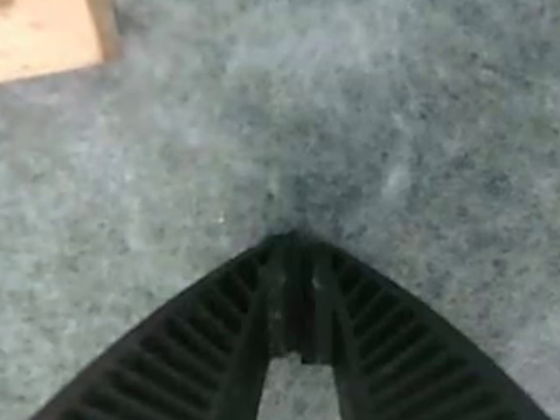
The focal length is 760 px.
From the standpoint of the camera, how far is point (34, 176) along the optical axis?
0.120 meters

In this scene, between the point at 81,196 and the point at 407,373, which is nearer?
the point at 407,373

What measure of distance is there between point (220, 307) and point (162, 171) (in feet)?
0.080

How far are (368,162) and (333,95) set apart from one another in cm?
1.2

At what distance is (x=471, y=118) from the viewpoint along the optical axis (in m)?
0.111

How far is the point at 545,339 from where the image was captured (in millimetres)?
124

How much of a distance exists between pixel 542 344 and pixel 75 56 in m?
0.085

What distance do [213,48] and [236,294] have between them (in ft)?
0.117

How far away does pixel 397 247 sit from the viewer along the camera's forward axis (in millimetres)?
120

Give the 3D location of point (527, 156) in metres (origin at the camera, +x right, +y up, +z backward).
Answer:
(0.038, 0.008, -0.113)

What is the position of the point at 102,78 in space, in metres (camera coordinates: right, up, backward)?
(-0.026, 0.019, -0.114)

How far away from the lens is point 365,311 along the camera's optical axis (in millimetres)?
106

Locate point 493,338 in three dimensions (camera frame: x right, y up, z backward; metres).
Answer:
(0.035, -0.021, -0.124)

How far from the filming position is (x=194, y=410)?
0.089 m

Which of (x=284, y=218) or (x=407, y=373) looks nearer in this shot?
(x=407, y=373)

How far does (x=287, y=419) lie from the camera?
0.132 metres

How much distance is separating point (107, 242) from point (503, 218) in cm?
6.2

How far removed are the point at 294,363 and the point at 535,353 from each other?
40 millimetres

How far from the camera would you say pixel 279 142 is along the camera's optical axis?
0.377 ft

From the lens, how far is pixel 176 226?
121 millimetres

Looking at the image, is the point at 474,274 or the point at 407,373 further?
the point at 474,274
